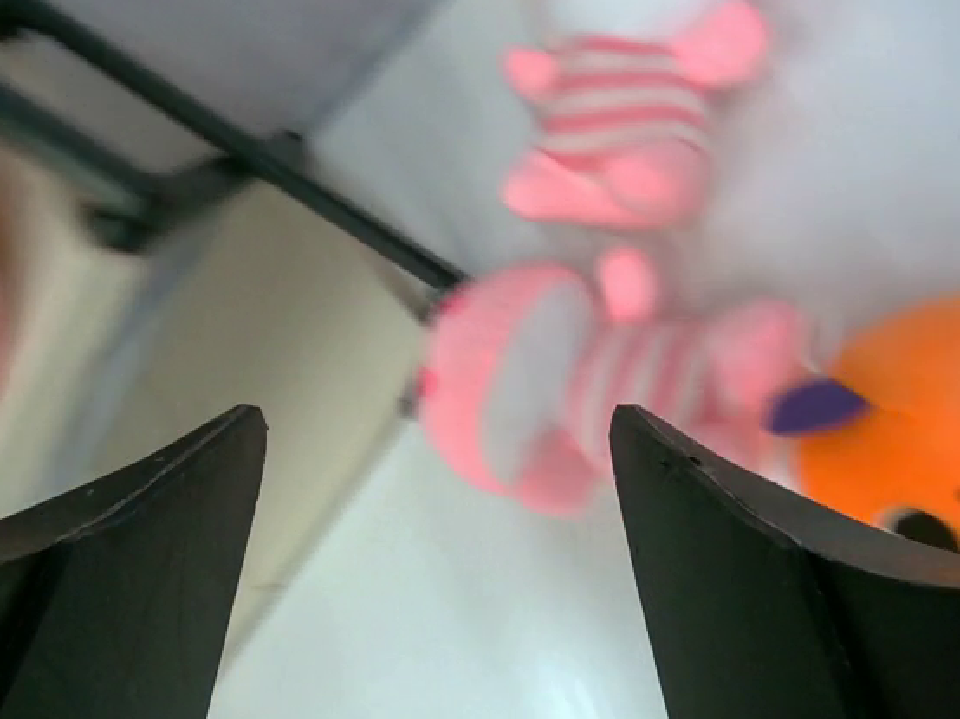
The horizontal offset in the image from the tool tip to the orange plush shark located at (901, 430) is 0.138m to the right.
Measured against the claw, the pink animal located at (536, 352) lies right.
